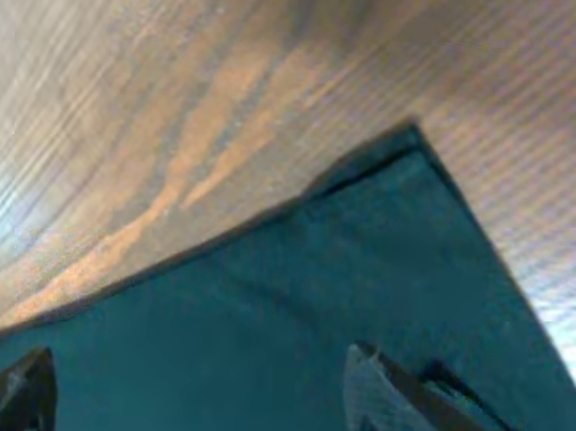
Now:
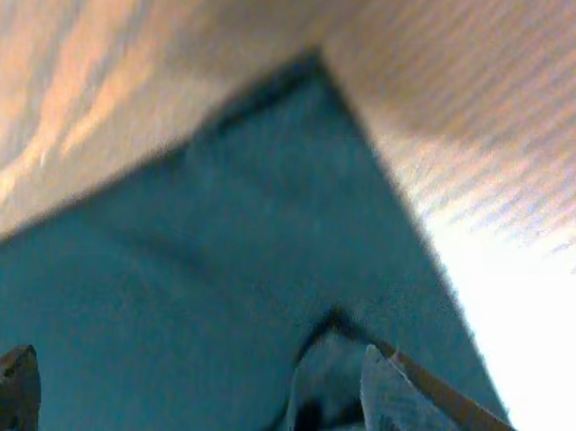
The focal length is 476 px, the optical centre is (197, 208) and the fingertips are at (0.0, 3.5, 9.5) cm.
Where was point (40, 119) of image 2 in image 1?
[165, 180]
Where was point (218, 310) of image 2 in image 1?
[322, 354]
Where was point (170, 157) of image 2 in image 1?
[280, 215]
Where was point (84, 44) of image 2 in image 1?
[206, 118]
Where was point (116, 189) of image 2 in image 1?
[230, 241]
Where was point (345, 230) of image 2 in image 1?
[443, 287]
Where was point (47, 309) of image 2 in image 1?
[164, 346]
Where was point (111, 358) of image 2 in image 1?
[221, 393]
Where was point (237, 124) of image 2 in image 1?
[341, 188]
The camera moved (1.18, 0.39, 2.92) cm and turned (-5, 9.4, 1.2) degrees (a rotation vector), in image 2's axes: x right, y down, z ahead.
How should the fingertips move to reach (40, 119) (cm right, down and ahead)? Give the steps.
Same point in image 1: (165, 180)
Lens distortion: small
Without the rotation = (165, 180) rotated by (5, -9.4, -1.2) degrees = (83, 138)
Parallax in x = 83 - 40 = 43 px
Pixels from centre = 83 - 197 = -114 px
Depth = (focal length * move right - pixels from centre * move ahead) / parallax = (476 * 1.18 - (-114) * 2.92) / 43 = (561.68 - (-332.88)) / 43 = 894.56 / 43 = 20.8 cm
Right of the camera = (x - centre x) * depth / focal length = (40 - 197) * 20.8 / 476 = -6.9 cm
Down from the camera = (y - centre y) * depth / focal length = (119 - 208) * 20.8 / 476 = -3.9 cm
From the fingertips = (right, down, depth) - fingertips = (-6.9, -3.9, 20.8) - (0.0, 3.5, 9.5) = (-6.9, -7.4, 11.3) cm
Would the fingertips close on that exact spot? no
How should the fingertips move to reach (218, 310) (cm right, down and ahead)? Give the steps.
Same point in image 1: (322, 354)
Lens distortion: small
Without the rotation = (322, 354) rotated by (5, -9.4, -1.2) degrees = (242, 304)
Parallax in x = 242 - 218 = 24 px
Pixels from centre = 242 - 197 = 45 px
Depth = (focal length * move right - pixels from centre * move ahead) / parallax = (476 * 1.18 - 45 * 2.92) / 24 = (561.68 - 131.4) / 24 = 430.28 / 24 = 17.9 cm
Right of the camera = (x - centre x) * depth / focal length = (218 - 197) * 17.9 / 476 = 0.8 cm
Down from the camera = (y - centre y) * depth / focal length = (310 - 208) * 17.9 / 476 = 3.8 cm
From the fingertips = (right, down, depth) - fingertips = (0.8, 3.8, 17.9) - (0.0, 3.5, 9.5) = (0.8, 0.3, 8.4) cm
Would the fingertips close on that exact spot? no
